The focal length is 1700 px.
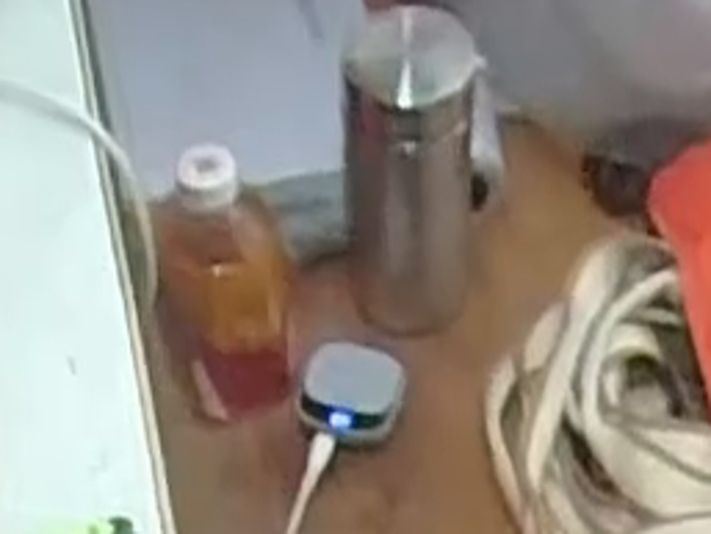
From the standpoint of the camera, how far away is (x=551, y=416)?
3.105 feet

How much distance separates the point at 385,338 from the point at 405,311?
22mm

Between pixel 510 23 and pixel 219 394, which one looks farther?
pixel 510 23

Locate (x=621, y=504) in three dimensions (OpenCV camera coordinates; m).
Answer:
(0.141, 0.126, 0.896)

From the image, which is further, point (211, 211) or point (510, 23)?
point (510, 23)

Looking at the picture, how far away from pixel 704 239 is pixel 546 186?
0.332ft

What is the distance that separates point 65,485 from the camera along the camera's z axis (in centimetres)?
48.0

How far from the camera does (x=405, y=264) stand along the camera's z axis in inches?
39.88

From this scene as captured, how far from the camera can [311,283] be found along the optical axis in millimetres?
964

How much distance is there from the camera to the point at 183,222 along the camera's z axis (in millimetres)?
880

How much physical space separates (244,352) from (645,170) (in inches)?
12.18

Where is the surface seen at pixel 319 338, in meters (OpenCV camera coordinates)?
(-0.021, 0.041, 0.975)

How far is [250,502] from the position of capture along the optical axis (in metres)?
0.966

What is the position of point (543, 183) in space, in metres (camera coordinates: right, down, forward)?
(0.114, -0.050, 1.037)

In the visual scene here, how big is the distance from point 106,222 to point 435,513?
1.596 ft

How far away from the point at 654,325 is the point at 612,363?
0.040 meters

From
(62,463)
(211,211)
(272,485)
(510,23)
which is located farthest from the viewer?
(510,23)

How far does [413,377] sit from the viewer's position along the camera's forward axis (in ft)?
3.274

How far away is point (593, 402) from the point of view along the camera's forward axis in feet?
3.133

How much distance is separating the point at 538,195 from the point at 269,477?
23.9 cm

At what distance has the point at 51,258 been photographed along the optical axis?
1.714 feet

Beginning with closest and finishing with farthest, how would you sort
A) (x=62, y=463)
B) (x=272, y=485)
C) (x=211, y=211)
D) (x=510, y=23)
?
(x=62, y=463)
(x=211, y=211)
(x=272, y=485)
(x=510, y=23)

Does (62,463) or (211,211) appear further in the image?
(211,211)
